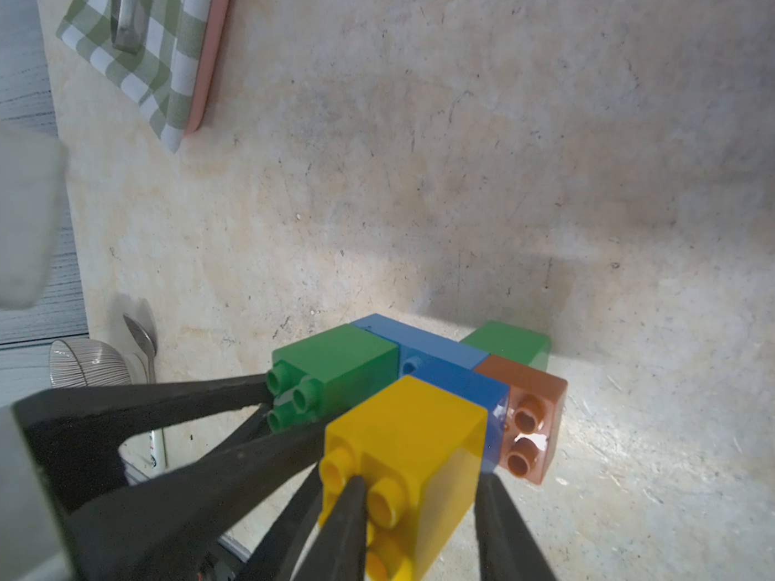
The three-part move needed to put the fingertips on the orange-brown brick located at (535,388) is 3 cm right, 0 cm up and 3 cm forward.
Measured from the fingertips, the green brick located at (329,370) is 5 cm away.
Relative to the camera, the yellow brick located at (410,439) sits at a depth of 9 cm.
